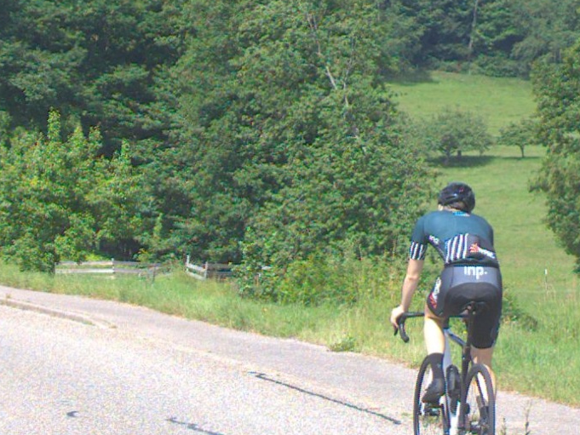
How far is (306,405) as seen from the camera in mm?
22123

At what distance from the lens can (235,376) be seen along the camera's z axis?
25.2 m

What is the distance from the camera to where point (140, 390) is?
23499mm

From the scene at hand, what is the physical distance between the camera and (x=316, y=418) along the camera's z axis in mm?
20791

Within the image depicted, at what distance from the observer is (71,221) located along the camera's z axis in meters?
73.8

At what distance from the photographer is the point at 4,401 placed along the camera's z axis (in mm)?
22486
